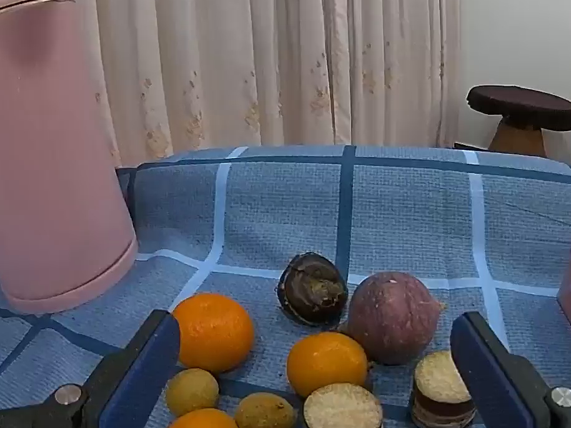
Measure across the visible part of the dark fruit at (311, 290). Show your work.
Real span ≈ 4.1 cm
Edges: (300, 321), (325, 258)
Apparent span = √((325 - 300)² + (321 - 258)²) = 68 px
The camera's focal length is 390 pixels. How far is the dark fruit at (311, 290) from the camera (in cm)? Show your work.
Distance = focal length × real span / apparent span = 390 × 4.1 / 68 = 23.5 cm
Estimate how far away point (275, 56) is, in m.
1.190
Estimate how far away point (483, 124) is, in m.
2.360
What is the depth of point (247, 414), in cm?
15.2
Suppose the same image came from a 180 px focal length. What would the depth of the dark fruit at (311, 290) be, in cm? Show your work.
Distance = focal length × real span / apparent span = 180 × 4.1 / 68 = 10.9 cm
